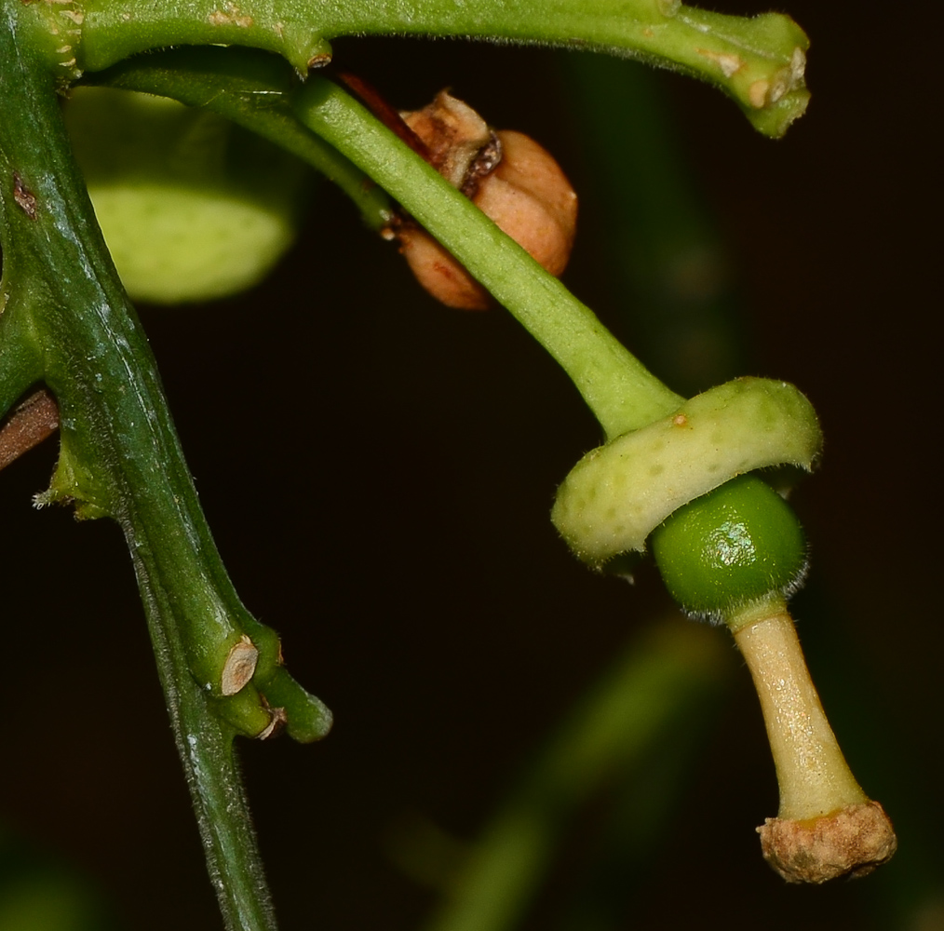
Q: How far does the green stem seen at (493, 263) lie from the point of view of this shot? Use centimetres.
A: 7.4 centimetres.
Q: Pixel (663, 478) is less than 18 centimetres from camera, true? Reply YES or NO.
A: YES.
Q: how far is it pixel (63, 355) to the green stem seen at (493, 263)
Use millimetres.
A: 15 millimetres.
